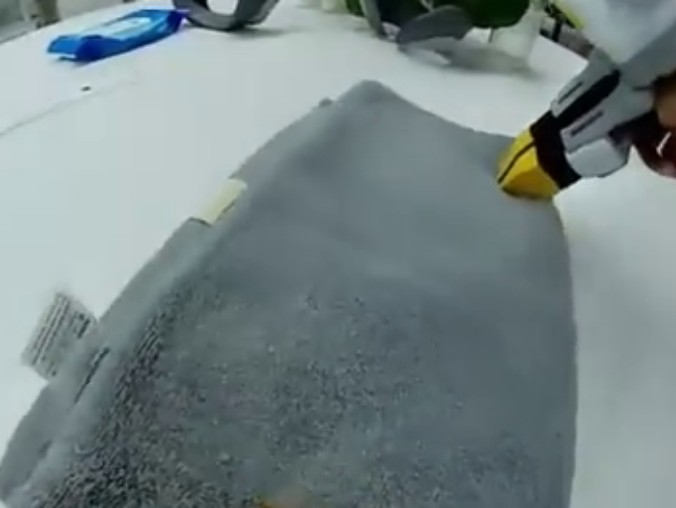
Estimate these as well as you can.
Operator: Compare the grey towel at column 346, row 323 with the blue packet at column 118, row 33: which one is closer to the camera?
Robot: The grey towel.
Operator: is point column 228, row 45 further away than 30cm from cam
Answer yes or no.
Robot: Yes.
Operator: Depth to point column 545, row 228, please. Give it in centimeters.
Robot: 23.4cm.
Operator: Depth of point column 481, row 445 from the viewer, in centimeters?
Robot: 12.3cm.
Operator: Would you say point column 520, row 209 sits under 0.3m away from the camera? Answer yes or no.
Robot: Yes.
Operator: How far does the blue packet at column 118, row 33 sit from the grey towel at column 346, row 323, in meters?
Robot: 0.511m.
